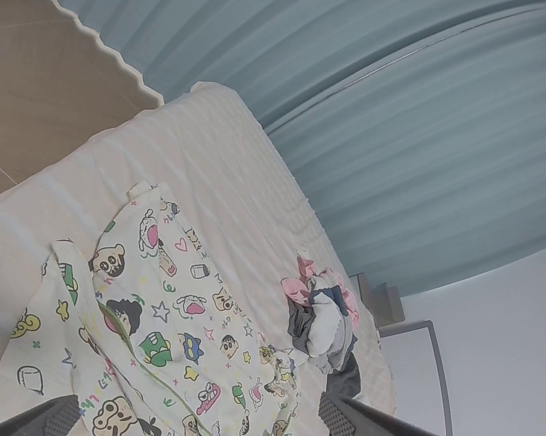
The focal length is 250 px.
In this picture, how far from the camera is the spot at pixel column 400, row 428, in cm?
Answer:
5.4 cm
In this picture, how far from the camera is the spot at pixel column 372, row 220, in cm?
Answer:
172.0 cm
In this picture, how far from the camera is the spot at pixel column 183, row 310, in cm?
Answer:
32.9 cm
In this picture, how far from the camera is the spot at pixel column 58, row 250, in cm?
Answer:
19.4 cm
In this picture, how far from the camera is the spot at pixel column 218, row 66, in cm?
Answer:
126.7 cm
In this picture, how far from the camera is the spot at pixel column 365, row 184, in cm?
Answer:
157.8 cm
